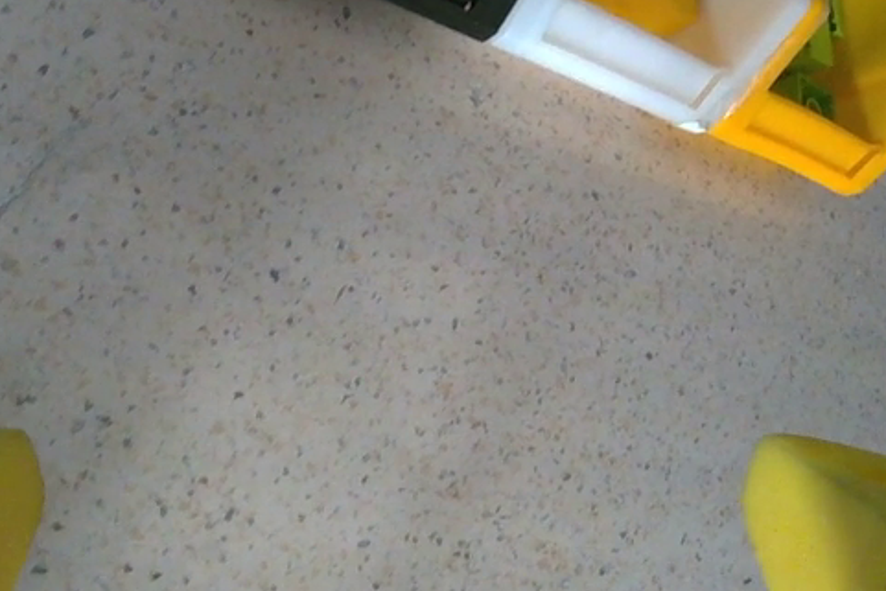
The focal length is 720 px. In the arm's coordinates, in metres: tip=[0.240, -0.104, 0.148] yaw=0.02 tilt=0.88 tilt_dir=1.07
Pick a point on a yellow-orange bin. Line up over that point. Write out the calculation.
Yellow-orange bin: pixel (877, 80)
Spot straight below the gripper: (146, 428)
Error right in the image ≈ 0.346 m
Error up in the image ≈ 0.171 m
Image right, in the arm's axes = (cos(yaw), sin(yaw)) = (cos(0.02), sin(0.02)) = (1.000, 0.020)
Image up, in the arm's axes = (-sin(yaw), cos(yaw)) = (-0.020, 1.000)
Move = error right × image right + error up × image up = 0.346 × (1.000, 0.020) + 0.171 × (-0.020, 1.000) = (0.343, 0.178) m
Goal = tip + move = (0.240, -0.104) + (0.343, 0.178) = (0.583, 0.074) m
Distance to move = √(0.343² + 0.178²) = 0.386 m
Lined up before moving (within 0.02 m)? 0.386 ≥ 0.02, so no
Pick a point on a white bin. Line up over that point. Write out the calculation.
White bin: pixel (619, 50)
Spot straight below the gripper: (146, 428)
Error right in the image ≈ 0.163 m
Error up in the image ≈ 0.145 m
Image right, in the arm's axes = (cos(yaw), sin(yaw)) = (cos(0.02), sin(0.02)) = (1.000, 0.020)
Image up, in the arm's axes = (-sin(yaw), cos(yaw)) = (-0.020, 1.000)
Move = error right × image right + error up × image up = 0.163 × (1.000, 0.020) + 0.145 × (-0.020, 1.000) = (0.160, 0.148) m
Goal = tip + move = (0.240, -0.104) + (0.160, 0.148) = (0.400, 0.044) m
Distance to move = √(0.160² + 0.148²) = 0.218 m
Lined up before moving (within 0.02 m)? 0.218 ≥ 0.02, so no
